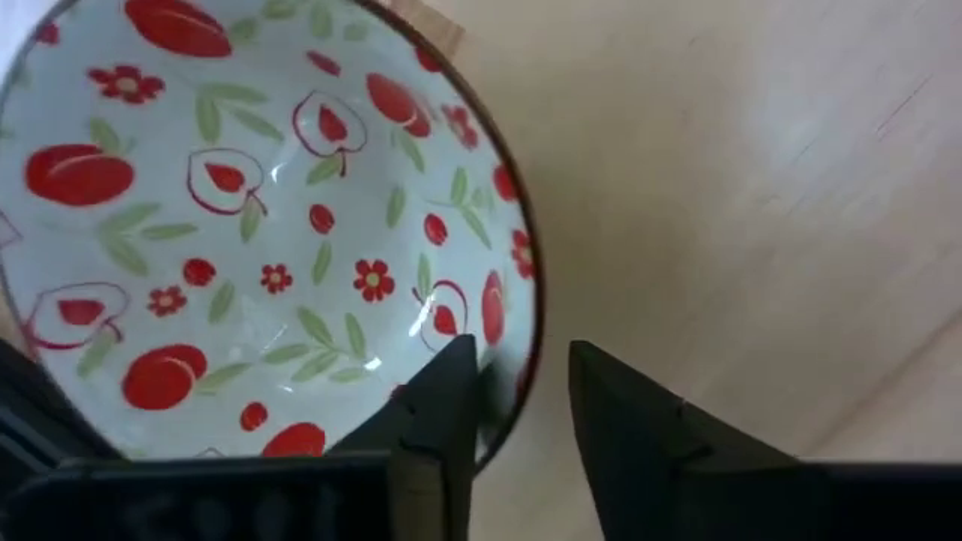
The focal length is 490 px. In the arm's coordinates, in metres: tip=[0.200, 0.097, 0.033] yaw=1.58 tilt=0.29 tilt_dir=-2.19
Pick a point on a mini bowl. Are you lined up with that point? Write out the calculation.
Mini bowl: at (257, 226)
Where the gripper would land: (530, 360)
Error right in the picture ≈ -0.076 m
Error up in the picture ≈ 0.029 m
Picture right, in the arm's axes = (cos(yaw), sin(yaw)) = (cos(1.58), sin(1.58)) = (-0.009, 1.000)
Picture up, in the arm's axes = (-sin(yaw), cos(yaw)) = (-1.000, -0.009)
Move = error right × picture right + error up × picture up = -0.076 × (-0.009, 1.000) + 0.029 × (-1.000, -0.009) = (-0.028, -0.076) m
Target = tip + move = (0.200, 0.097) + (-0.028, -0.076) = (0.172, 0.021) m
Length of the move = √((-0.028)² + (-0.076)²) = 0.081 m
Lined up (within 0.02 m)? 0.081 ≥ 0.02, so no
